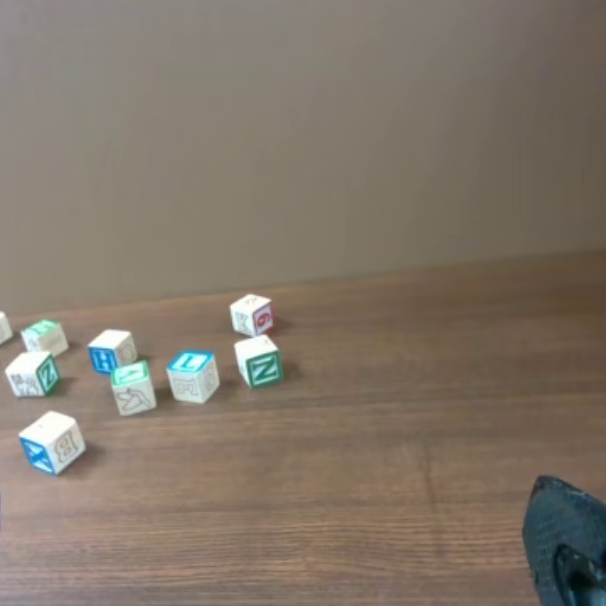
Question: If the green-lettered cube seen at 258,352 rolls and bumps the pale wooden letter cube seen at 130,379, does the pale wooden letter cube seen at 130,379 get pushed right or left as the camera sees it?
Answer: left

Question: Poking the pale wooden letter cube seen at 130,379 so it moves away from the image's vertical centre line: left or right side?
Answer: right

